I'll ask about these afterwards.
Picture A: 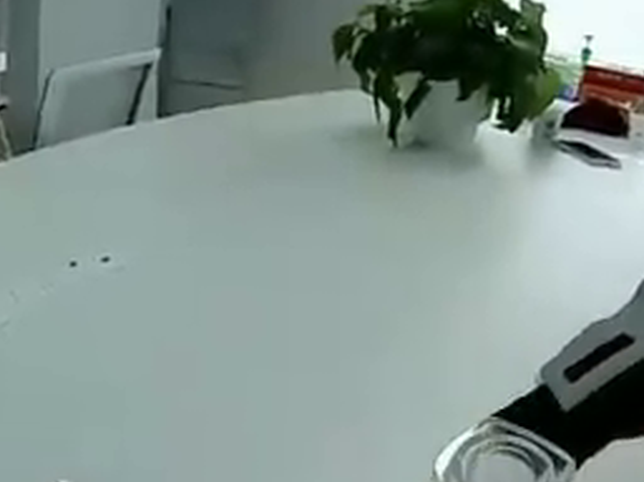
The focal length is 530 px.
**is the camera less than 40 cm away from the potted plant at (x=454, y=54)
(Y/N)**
N

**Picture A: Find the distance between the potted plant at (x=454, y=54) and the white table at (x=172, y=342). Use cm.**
61.3

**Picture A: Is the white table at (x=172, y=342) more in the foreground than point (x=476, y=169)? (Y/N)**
Y

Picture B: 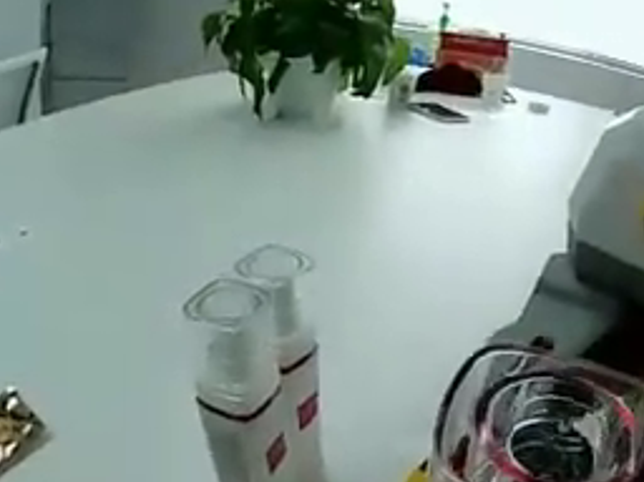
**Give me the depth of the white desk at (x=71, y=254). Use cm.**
49.0

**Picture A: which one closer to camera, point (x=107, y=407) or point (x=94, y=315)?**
point (x=107, y=407)

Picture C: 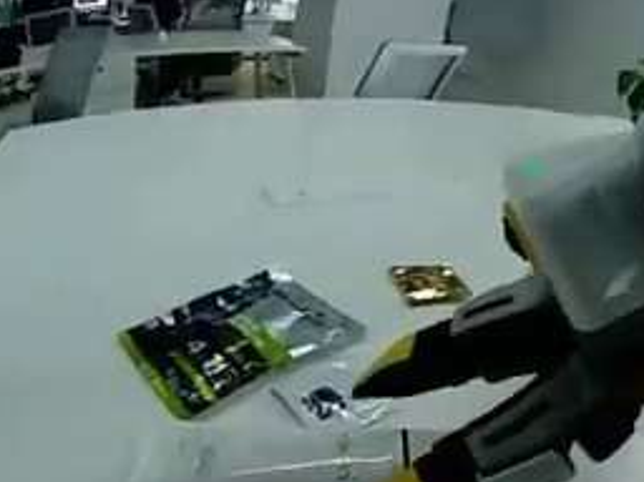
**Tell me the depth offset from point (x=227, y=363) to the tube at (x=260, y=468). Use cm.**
-10.3

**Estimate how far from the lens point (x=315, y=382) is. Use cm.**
35.1

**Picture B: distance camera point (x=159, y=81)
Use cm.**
306.6

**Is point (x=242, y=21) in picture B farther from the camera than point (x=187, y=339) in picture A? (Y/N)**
Y

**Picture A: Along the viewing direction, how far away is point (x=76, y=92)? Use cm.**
102.7

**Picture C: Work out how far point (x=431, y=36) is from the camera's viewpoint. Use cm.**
308.3

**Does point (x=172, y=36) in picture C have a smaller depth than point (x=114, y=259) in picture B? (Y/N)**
N

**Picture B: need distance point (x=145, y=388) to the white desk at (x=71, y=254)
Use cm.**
22.8

